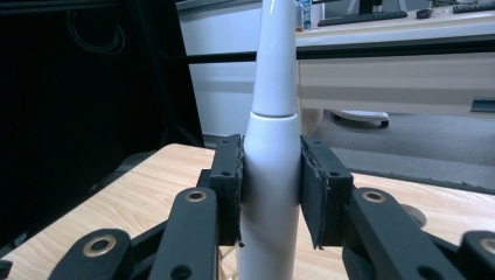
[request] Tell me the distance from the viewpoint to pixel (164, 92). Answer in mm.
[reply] Roughly 1471 millimeters from the viewpoint.
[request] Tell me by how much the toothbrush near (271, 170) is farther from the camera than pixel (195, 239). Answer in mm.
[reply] Roughly 35 millimeters farther from the camera.
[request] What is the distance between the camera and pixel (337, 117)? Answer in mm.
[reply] Pixel (337, 117) sits about 1951 millimeters away.
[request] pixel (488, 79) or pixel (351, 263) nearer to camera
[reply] The nearer one is pixel (351, 263).
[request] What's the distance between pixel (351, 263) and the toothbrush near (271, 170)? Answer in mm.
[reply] They're about 37 millimeters apart.
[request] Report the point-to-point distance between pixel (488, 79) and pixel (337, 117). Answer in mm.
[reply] I'd say 970 millimeters.
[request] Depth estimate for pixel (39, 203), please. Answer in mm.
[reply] It's roughly 1161 millimeters from the lens.
